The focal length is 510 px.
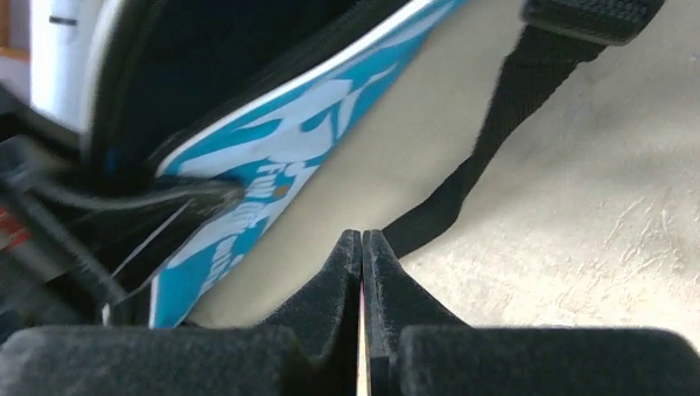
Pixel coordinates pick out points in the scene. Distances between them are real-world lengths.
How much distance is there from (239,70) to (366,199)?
0.480 ft

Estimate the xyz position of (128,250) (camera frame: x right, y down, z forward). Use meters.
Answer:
(-0.101, 0.024, 0.236)

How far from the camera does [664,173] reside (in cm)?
22.2

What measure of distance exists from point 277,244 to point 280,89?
20.9 centimetres

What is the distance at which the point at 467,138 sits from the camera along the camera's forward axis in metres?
0.282

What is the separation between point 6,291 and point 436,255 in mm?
212

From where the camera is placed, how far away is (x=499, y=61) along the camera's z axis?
26.5 centimetres

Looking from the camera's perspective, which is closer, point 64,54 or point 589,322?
point 589,322

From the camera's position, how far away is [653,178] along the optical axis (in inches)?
8.85

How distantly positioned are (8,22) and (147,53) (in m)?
0.605

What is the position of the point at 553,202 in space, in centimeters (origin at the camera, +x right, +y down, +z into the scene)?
(10.4, 0.2, 25.5)

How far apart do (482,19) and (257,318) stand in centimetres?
28.7

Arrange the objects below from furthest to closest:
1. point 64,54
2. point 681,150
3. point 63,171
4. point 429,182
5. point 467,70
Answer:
1. point 64,54
2. point 429,182
3. point 467,70
4. point 681,150
5. point 63,171

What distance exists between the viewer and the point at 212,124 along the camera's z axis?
213 millimetres

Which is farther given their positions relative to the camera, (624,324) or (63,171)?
(624,324)

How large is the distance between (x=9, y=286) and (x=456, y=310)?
8.63 inches

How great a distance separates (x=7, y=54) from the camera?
0.588 metres

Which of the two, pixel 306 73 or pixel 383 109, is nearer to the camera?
pixel 306 73

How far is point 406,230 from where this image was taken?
1.031ft

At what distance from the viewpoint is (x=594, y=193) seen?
0.793 ft

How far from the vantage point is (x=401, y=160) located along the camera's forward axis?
31.1 cm

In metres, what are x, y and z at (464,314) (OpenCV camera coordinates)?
(0.067, 0.068, 0.294)

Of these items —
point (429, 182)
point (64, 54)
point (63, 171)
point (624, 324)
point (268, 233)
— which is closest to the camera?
point (63, 171)
